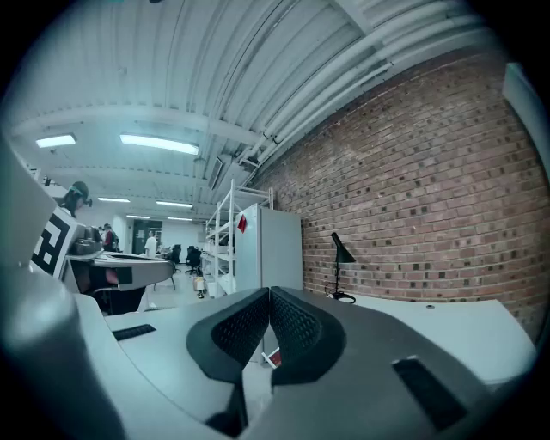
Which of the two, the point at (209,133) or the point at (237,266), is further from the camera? the point at (209,133)
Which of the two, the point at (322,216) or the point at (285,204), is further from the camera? the point at (285,204)
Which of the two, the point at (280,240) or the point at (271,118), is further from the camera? the point at (271,118)
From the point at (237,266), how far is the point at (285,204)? 98 cm
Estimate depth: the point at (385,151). 74 cm
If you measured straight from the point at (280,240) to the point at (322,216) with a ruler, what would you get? 47 cm
